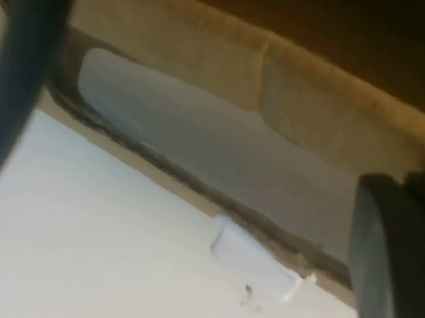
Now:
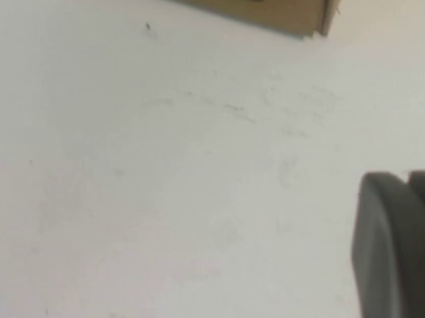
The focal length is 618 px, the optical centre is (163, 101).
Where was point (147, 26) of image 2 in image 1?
[248, 289]
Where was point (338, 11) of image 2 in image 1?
out of view
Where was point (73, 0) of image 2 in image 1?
[146, 216]
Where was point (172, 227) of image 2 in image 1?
out of view
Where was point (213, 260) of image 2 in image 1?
out of view
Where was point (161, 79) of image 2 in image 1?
out of view
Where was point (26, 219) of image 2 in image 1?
out of view
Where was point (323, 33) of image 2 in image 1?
out of view
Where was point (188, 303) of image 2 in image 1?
out of view
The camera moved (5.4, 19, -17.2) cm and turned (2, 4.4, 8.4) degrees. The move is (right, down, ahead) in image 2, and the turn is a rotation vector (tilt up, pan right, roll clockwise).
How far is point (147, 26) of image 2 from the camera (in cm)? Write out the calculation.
In image 1: (248, 289)
Lens distortion: small
With the camera's turn undone = (248, 289) rotated by (-2, -4.4, -8.4) degrees = (229, 300)
Shift in y = 300 - 26 = 274 px
Pixels from centre = 300 - 101 = 199 px
Depth = (focal length * move down - pixels from centre * move ahead) / shift = (618 * 19 - 199 * (-17.2)) / 274 = (11742 - (-3422.8)) / 274 = 15164.8 / 274 = 55.3 cm
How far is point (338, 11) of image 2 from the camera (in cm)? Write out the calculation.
In image 1: out of view, so can't triangulate
Depth by eye ≈ 54.6 cm
